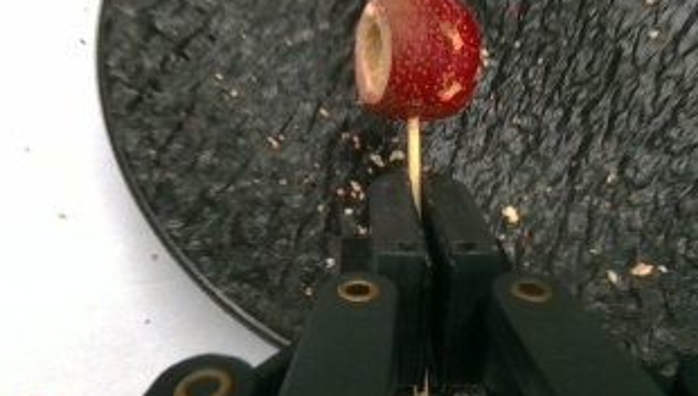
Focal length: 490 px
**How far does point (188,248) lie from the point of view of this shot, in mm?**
About 113mm.

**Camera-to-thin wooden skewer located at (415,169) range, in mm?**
Maybe 101mm.

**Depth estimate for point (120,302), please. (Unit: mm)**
Point (120,302) sits about 131mm away.

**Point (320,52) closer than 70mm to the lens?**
nope

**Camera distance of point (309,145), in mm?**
Looks like 134mm.

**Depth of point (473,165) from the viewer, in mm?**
About 138mm from the camera.

